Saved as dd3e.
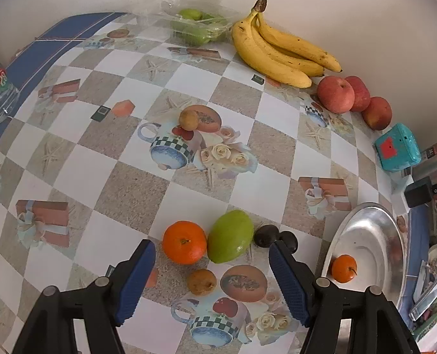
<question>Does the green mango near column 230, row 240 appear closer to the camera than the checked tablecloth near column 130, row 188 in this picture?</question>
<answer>yes</answer>
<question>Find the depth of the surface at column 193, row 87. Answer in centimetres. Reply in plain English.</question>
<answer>Looks like 25.7 cm.</answer>
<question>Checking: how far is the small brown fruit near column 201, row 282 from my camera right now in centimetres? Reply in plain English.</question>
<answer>About 15.4 cm.</answer>
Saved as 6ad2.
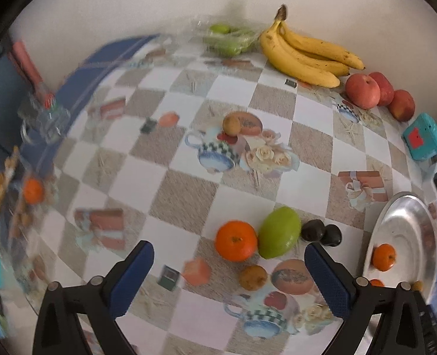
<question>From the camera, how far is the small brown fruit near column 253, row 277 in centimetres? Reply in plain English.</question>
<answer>About 14.5 cm.</answer>
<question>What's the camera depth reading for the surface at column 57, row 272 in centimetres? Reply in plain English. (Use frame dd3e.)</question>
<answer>Maybe 13.8 cm.</answer>
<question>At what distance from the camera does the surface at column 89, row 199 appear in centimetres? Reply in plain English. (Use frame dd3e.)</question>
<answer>Estimated at 17.7 cm.</answer>
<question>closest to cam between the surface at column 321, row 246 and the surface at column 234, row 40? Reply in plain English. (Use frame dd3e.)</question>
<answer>Should be the surface at column 321, row 246.</answer>
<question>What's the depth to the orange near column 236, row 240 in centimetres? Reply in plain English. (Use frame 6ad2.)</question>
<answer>Its depth is about 15.0 cm.</answer>
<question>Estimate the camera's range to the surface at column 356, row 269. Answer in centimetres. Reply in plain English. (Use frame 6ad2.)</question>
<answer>It's about 15.5 cm away.</answer>
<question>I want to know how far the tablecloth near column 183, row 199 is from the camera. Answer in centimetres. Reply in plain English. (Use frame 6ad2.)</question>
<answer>Close to 20.0 cm.</answer>
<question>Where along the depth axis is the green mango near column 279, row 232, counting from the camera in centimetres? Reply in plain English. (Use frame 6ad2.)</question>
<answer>I'd estimate 15.1 cm.</answer>
